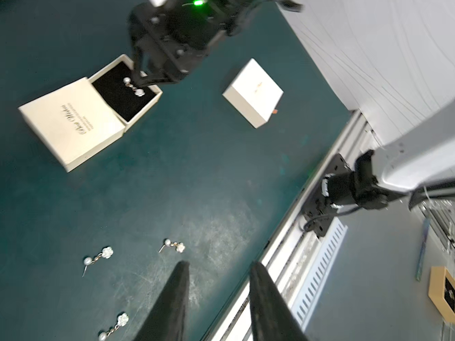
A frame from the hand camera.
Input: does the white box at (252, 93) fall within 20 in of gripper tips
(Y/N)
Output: Y
